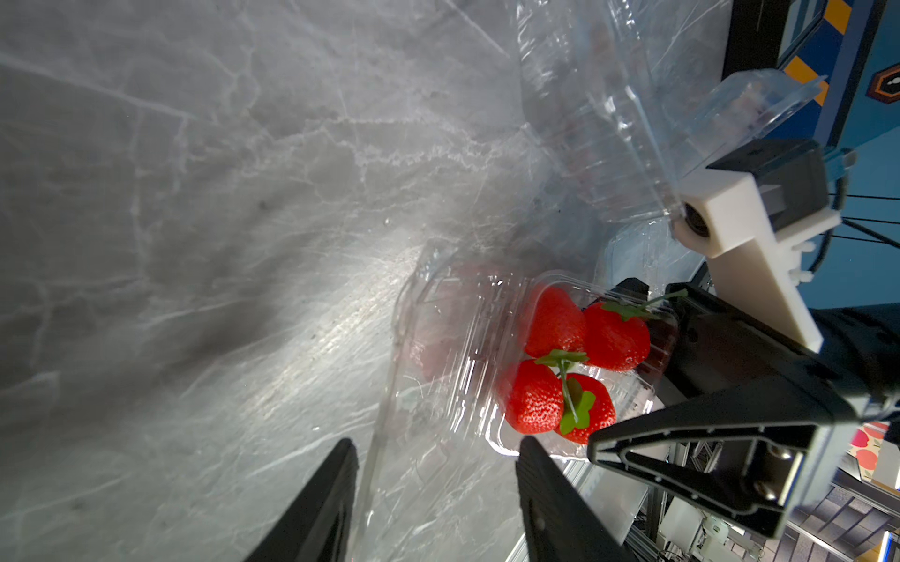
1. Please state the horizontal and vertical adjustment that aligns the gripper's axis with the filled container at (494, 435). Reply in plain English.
Shift 3.6 cm to the right and 10.2 cm down.
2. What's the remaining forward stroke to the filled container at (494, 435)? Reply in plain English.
About 8.5 cm.
